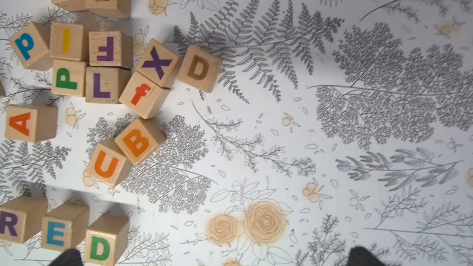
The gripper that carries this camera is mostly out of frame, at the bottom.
1. What distance is the cube at x=31, y=121 from the camera at?
24.3cm
2. Straight-line distance, gripper fingertips to the plain-wood letter block at x=21, y=213?
23.6cm
3. Tell me which way, left or right, the TCP should go for the cube at x=31, y=121.
left
